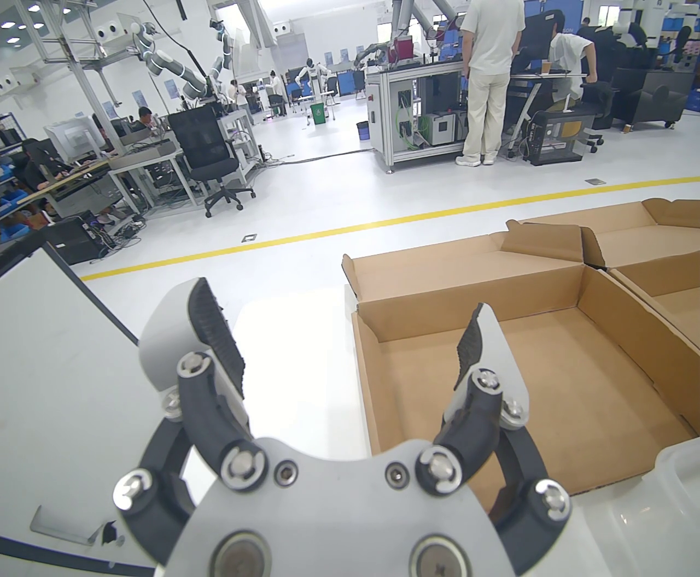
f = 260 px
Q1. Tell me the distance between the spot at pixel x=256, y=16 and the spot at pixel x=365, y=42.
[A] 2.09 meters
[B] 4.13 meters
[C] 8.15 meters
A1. A

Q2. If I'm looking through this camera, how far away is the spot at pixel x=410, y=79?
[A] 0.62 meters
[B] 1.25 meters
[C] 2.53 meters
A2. C

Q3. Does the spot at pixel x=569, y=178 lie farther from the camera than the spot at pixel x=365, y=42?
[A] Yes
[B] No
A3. B

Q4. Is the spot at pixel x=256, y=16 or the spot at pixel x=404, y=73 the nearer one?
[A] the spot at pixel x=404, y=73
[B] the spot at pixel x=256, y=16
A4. A

